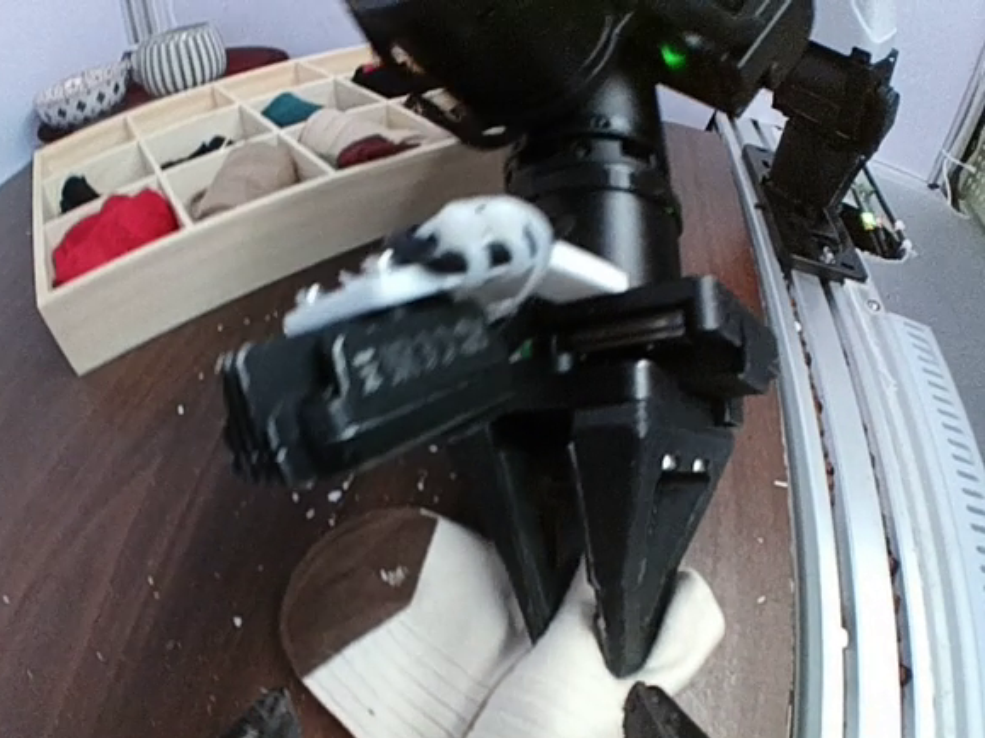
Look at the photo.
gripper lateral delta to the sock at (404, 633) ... Left: 19 mm.
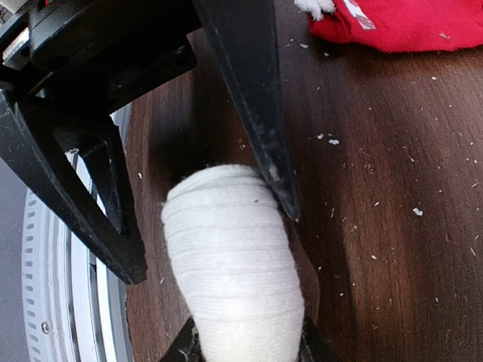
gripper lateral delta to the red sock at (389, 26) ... Right: 74 mm.
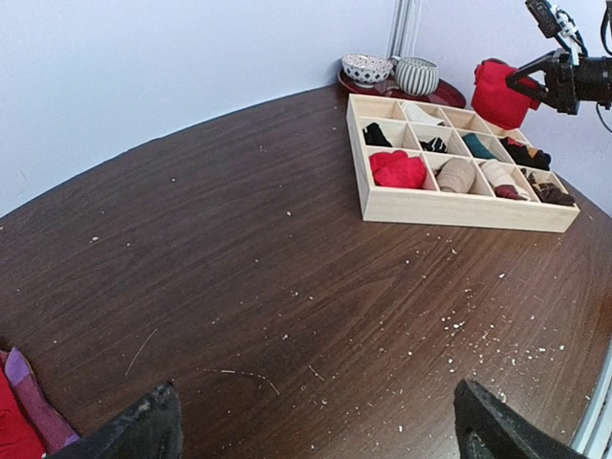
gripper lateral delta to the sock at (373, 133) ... Right: 80 mm.
